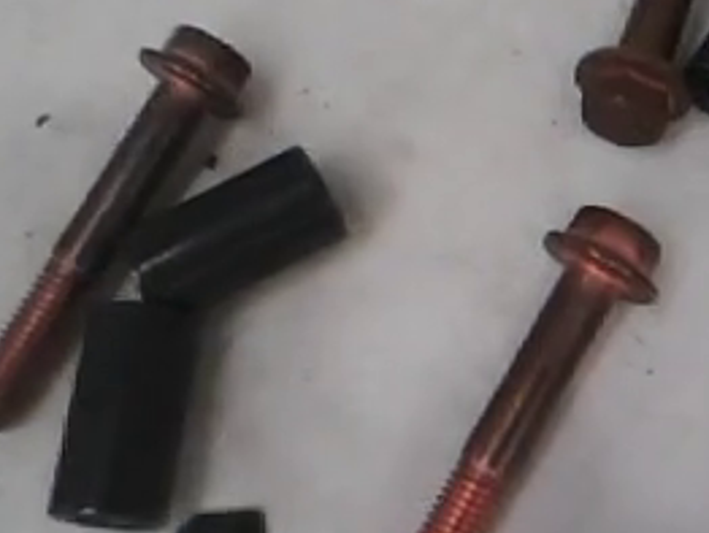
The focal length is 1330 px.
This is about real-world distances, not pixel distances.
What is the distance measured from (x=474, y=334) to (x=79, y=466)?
66 mm

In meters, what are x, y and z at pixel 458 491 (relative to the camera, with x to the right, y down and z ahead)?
(0.016, 0.035, 0.206)

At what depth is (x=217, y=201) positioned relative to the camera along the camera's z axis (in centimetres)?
22.3

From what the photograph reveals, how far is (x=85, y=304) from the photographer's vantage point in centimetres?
23.1

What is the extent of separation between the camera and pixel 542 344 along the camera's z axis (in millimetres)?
210

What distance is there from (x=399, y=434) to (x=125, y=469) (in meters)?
0.043

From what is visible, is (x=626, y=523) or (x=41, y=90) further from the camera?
(x=41, y=90)

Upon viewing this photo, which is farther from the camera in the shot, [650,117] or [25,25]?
[25,25]

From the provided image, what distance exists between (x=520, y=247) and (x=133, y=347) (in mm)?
66

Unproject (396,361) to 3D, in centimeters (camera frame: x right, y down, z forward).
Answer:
(0.7, 1.6, 22.5)

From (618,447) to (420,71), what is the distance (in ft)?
0.253

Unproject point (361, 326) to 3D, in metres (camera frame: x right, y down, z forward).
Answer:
(0.001, 0.010, 0.228)

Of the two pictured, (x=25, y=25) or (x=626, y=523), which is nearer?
(x=626, y=523)

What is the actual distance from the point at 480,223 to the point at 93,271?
0.215 feet

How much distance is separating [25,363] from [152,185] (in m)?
0.036

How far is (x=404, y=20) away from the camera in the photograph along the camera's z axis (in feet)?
0.806

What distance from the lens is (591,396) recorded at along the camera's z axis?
0.217m

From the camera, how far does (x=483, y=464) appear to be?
20.6 cm

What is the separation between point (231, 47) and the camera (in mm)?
237

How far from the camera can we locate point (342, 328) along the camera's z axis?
22.8 centimetres

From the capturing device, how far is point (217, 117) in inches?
9.33
